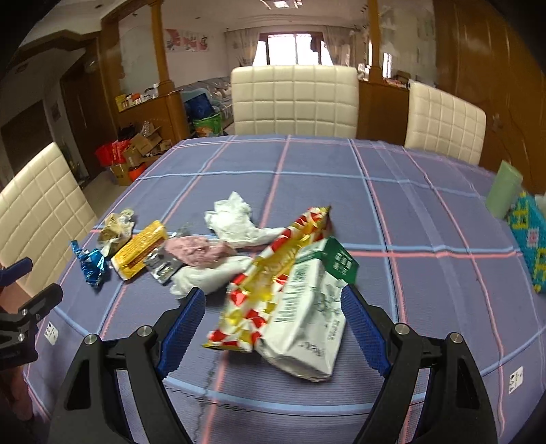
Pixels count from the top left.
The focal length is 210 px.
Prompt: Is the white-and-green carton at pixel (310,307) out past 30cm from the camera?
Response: Nope.

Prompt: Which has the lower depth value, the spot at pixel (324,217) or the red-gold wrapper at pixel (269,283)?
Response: red-gold wrapper at pixel (269,283)

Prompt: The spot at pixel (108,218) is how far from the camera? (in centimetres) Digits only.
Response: 25.0

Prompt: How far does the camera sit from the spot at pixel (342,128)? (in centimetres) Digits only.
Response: 56.2

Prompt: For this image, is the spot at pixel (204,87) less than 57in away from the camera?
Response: Nope.

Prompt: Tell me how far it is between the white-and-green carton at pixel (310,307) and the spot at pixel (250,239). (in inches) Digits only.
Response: 4.6

